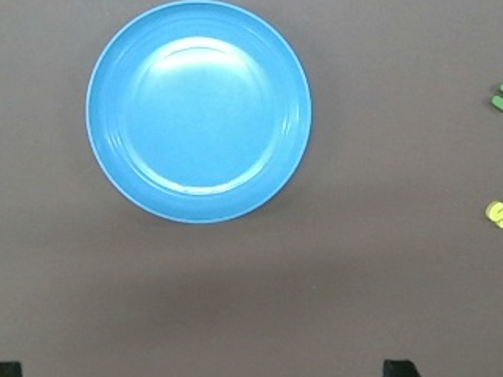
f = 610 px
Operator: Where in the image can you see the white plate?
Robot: I'd need a view that shows the white plate, and this one doesn't.
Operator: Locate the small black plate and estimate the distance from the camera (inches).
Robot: The camera can't see the small black plate from here.
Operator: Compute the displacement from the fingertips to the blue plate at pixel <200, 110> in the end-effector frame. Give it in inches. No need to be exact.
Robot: 1in left; 2in up; 16in forward
